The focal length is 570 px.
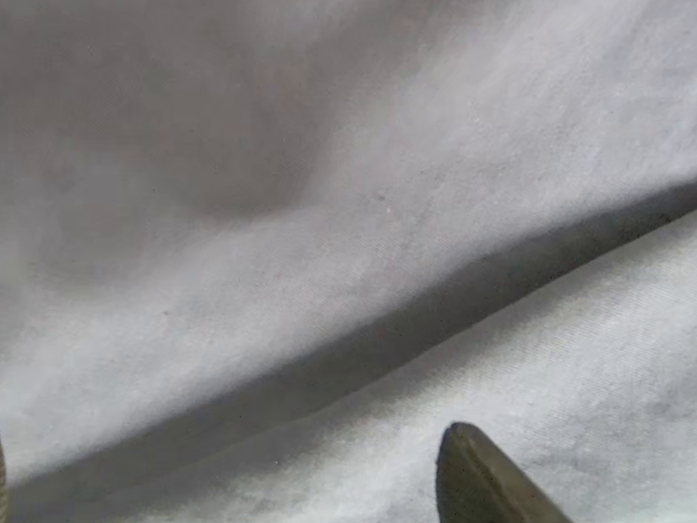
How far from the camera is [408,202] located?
14.2 centimetres

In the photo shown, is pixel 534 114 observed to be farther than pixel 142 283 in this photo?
Yes

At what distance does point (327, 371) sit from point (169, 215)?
5.7 centimetres

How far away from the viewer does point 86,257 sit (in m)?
0.116

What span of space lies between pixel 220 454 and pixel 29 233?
7.1 cm

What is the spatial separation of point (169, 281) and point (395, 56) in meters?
0.070

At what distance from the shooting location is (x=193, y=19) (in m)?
0.106

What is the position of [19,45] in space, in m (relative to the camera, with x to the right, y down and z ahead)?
(-0.063, -0.038, 0.094)

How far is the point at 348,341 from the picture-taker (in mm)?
151

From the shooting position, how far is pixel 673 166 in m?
0.166

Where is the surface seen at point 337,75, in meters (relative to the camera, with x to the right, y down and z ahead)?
(-0.003, -0.038, 0.124)

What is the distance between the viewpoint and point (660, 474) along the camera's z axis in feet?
0.602

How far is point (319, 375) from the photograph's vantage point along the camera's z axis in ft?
0.497

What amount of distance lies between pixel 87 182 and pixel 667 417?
0.159m

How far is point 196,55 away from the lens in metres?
0.110

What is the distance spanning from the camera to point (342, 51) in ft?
0.400

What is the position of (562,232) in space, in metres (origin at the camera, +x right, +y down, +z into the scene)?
(0.052, -0.008, 0.160)

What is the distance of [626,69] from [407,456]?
10.5 centimetres

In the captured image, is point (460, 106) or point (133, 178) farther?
point (460, 106)
